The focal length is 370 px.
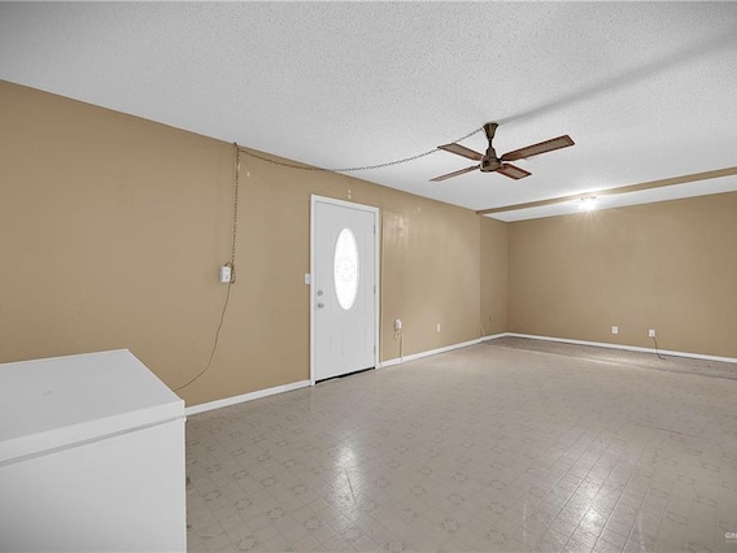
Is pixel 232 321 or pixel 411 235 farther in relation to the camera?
pixel 411 235

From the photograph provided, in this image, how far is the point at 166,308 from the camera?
10.6 feet

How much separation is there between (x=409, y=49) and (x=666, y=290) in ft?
19.4

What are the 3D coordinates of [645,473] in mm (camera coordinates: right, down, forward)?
(1787, 1266, 2282)

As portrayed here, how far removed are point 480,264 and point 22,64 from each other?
21.0 feet

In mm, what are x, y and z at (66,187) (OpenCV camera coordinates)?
(-2208, -653, 2790)

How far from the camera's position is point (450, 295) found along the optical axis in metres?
6.25

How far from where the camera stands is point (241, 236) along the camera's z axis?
3.70 metres

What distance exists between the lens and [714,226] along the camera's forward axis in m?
5.19

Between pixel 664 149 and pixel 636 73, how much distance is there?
1760 millimetres

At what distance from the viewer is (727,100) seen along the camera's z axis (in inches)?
101

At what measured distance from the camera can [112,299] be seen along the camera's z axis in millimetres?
2971

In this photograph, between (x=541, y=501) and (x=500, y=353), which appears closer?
(x=541, y=501)

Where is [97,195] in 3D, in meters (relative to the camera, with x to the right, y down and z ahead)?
(-2.08, -0.62, 2.92)

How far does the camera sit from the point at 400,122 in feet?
10.1

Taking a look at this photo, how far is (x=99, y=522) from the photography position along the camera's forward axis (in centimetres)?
92

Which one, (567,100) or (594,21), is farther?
(567,100)

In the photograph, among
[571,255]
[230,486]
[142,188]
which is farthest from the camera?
[571,255]

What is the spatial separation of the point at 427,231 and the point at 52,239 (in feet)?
14.6

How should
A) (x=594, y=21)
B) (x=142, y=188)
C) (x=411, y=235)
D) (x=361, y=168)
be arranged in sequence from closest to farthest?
(x=594, y=21) → (x=142, y=188) → (x=361, y=168) → (x=411, y=235)

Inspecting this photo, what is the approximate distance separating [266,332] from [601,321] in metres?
5.78

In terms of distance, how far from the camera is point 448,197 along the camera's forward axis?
582 cm

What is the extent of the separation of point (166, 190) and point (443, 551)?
3.29 meters
